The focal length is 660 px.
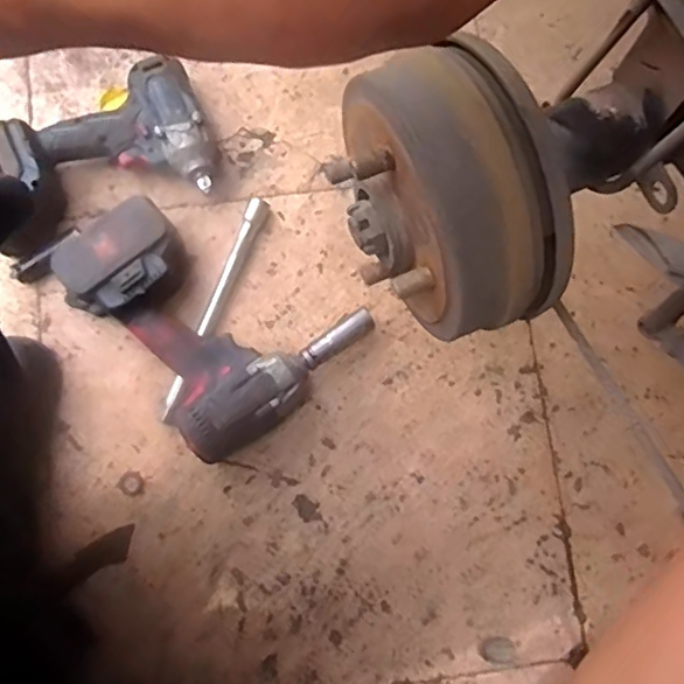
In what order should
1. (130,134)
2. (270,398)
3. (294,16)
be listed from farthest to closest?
(130,134)
(270,398)
(294,16)

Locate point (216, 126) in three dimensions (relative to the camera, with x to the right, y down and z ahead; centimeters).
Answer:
(-13.5, -23.1, 70.9)

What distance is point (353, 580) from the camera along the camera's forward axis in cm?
63.4

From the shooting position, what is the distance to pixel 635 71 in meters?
0.384

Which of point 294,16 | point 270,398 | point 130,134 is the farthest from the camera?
point 130,134

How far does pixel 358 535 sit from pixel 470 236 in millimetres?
389

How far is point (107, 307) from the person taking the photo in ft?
2.008

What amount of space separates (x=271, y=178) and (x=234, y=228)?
6.9 centimetres

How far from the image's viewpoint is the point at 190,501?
644 mm

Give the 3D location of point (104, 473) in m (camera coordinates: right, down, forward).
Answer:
(-0.232, 0.129, 0.647)

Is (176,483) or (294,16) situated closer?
(294,16)

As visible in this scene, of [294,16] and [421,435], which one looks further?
[421,435]

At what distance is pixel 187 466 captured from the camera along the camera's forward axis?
2.127 feet

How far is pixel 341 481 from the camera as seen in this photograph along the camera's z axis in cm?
65.1

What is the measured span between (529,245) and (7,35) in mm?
254

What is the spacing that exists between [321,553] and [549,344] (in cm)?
31.0

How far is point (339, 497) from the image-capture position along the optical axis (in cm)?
64.9

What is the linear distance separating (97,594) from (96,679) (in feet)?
0.240

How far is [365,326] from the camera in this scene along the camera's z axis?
644 mm

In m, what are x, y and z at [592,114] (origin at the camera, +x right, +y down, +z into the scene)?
(0.149, -0.135, 0.394)

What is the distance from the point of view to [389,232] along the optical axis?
38.1 cm

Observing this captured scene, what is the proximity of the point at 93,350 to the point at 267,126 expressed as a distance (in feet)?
0.983

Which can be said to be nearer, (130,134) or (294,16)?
(294,16)
